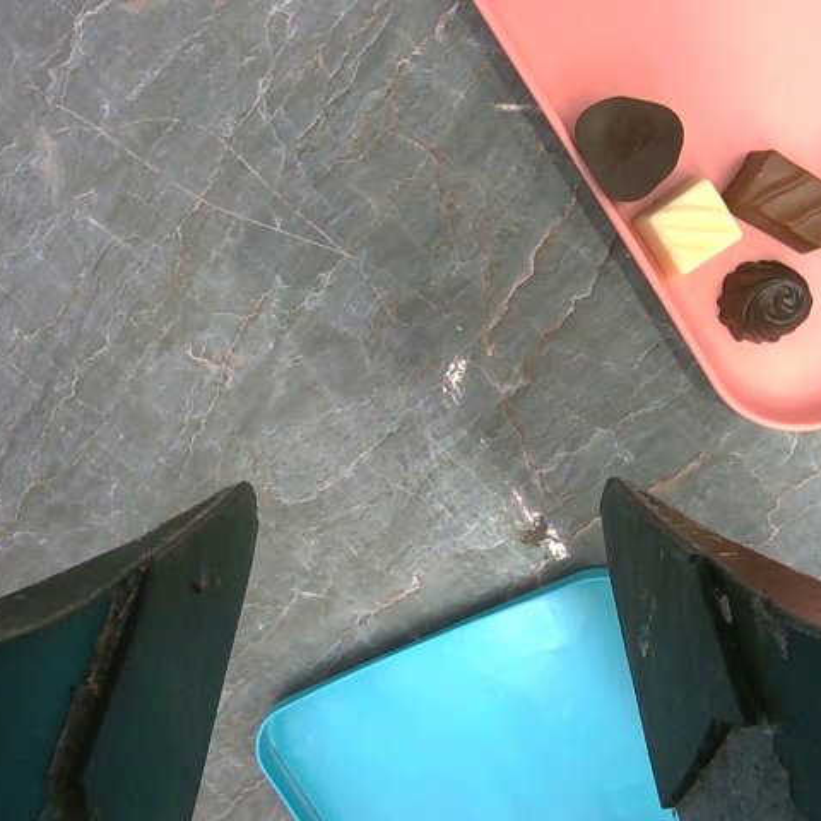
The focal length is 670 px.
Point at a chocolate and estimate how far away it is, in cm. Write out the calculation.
Location: (628, 137)
Edge pixels: (590, 167), (676, 115)
Apparent size = sqrt((676 - 590)^2 + (167 - 115)^2) = 100 px
True size ≈ 3.0 cm
Distance = focal length * true size / apparent size = 670 * 3.0 / 100 = 20.1 cm
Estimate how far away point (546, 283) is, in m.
0.25
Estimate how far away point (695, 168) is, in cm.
22.8
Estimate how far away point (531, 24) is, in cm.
22.5
